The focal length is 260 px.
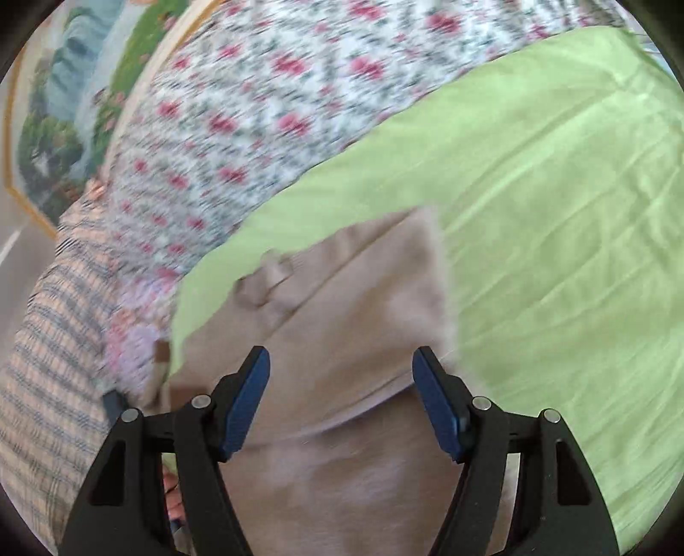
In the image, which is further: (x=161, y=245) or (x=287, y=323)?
(x=161, y=245)

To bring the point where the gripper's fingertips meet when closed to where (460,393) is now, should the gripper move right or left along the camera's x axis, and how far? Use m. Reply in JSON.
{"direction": "right", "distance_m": 0.040}

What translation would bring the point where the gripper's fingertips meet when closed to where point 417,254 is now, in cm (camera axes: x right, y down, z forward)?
(6.7, -6.1, 9.2)

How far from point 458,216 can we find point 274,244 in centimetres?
28.5

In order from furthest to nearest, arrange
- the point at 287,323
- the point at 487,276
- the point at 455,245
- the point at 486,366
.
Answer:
the point at 287,323
the point at 455,245
the point at 487,276
the point at 486,366

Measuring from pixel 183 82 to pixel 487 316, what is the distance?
528mm

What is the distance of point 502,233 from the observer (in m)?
0.181

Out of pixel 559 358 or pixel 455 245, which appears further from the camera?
pixel 455 245

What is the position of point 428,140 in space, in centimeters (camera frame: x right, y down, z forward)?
(10.7, -17.0, 27.0)

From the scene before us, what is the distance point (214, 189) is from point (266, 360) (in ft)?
1.446

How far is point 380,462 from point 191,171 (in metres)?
0.509

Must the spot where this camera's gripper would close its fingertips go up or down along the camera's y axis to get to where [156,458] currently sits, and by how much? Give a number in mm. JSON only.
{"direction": "down", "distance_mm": 20}

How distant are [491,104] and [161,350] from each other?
2.703ft

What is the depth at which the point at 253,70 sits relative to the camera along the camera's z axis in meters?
0.285

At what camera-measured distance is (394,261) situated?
23.4 cm

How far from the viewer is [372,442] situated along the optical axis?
0.173 meters

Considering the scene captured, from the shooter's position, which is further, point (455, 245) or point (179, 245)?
point (179, 245)

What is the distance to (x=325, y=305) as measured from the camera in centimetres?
26.6

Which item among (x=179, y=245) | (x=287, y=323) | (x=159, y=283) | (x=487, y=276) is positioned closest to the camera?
(x=487, y=276)

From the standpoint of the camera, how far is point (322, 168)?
37.1 cm

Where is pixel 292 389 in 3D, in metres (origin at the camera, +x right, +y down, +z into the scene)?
(-0.047, 0.107, 0.246)

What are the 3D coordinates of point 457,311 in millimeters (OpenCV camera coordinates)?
(89, 21, 185)

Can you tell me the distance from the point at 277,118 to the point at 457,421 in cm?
42.5

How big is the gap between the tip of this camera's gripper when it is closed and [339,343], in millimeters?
108

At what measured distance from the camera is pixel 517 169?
0.615ft

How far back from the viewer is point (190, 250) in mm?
574

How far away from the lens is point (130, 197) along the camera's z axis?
17.50 inches
